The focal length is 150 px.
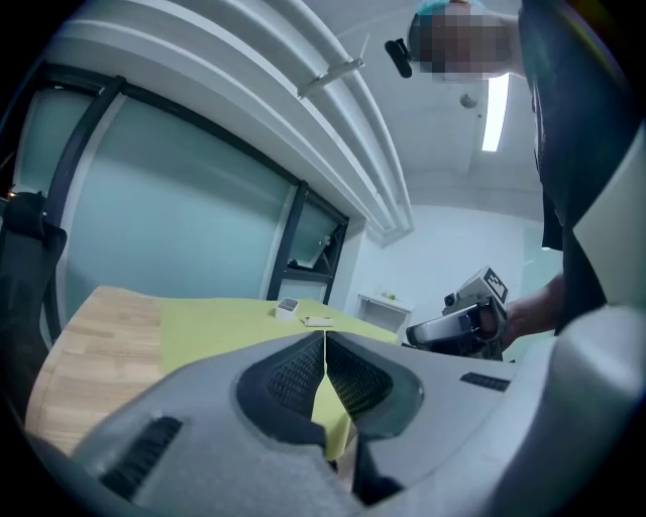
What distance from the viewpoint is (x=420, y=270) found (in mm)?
2114

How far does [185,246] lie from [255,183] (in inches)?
27.43

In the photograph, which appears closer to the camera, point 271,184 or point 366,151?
point 366,151

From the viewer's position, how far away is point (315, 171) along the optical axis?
112.7 cm

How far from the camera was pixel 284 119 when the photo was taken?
81.4 centimetres

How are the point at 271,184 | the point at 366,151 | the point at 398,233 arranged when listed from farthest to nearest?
the point at 398,233 > the point at 271,184 > the point at 366,151

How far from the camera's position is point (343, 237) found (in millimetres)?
1964

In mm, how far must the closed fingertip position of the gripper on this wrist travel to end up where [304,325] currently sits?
691

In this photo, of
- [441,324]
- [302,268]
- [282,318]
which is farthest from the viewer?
[302,268]

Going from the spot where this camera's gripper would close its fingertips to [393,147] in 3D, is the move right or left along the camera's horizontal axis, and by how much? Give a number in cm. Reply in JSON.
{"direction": "right", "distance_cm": 50.2}

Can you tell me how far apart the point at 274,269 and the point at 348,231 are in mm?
1092

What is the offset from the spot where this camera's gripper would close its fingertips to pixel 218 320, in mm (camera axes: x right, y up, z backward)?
(-432, -205, -407)

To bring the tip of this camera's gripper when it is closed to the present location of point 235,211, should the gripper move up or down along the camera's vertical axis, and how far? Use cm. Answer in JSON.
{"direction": "up", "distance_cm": 38.6}

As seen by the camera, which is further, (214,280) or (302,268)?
(302,268)

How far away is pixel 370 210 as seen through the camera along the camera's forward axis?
193.1 centimetres

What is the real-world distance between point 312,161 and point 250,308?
3.591 ft

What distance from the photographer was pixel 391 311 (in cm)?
221.9

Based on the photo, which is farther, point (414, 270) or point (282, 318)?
point (414, 270)

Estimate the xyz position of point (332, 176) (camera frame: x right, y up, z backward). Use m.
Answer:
(0.077, 0.710, -1.253)

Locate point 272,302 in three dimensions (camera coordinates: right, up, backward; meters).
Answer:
(-0.334, -0.297, -0.934)

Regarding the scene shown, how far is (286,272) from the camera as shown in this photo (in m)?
1.417

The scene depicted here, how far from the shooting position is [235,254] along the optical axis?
3.530 feet

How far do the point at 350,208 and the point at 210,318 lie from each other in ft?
5.279

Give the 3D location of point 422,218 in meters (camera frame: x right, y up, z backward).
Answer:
(1.609, 0.620, -2.202)

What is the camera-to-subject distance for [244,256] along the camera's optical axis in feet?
3.718

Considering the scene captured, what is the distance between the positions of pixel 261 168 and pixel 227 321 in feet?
3.703

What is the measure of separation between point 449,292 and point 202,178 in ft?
9.828
